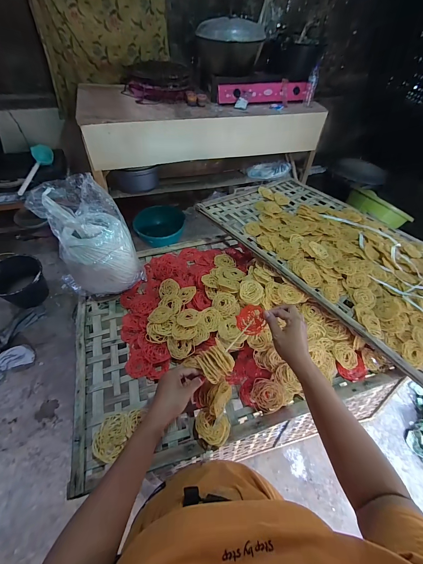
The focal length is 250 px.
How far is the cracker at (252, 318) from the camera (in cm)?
52.7
